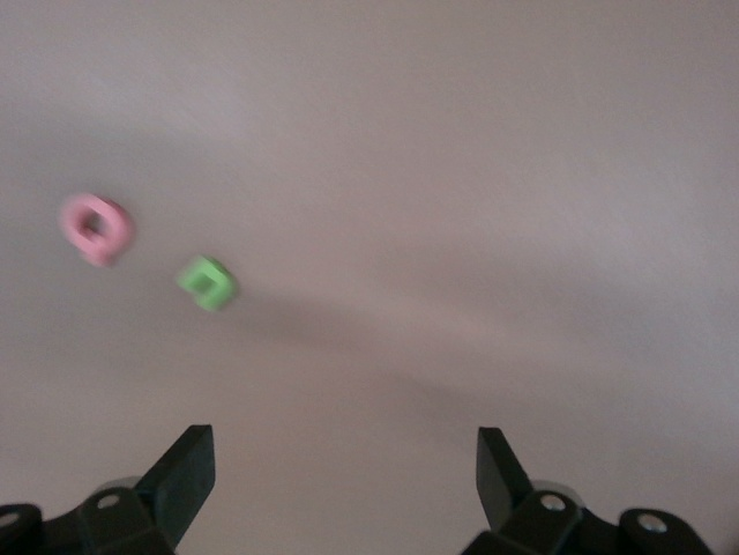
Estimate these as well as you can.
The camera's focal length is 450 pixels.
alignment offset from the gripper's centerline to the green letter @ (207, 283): left by 8.9 centimeters, up by 5.2 centimeters
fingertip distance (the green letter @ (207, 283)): 14.9 centimeters
